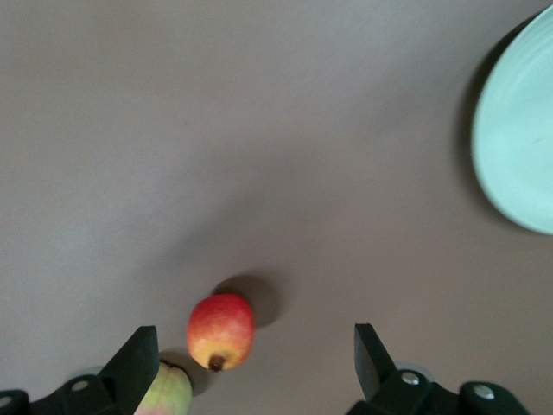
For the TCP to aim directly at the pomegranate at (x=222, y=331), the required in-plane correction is 4.8cm left and 9.4cm down.
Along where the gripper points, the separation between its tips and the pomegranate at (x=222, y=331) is 18.5cm.
